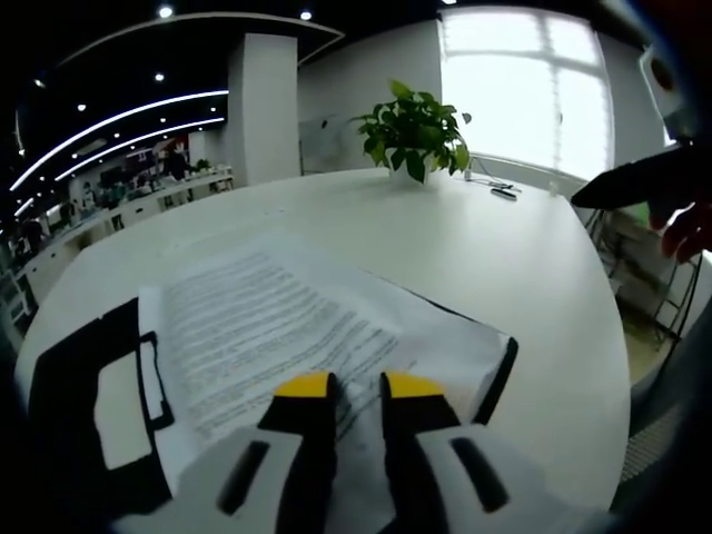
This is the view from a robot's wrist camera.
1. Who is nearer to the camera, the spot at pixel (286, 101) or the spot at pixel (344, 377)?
spot at pixel (344, 377)
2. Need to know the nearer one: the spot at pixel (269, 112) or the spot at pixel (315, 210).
spot at pixel (315, 210)
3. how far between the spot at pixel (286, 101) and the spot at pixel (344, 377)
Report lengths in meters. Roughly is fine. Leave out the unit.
3.09
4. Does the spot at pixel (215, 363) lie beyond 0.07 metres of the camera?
Yes.
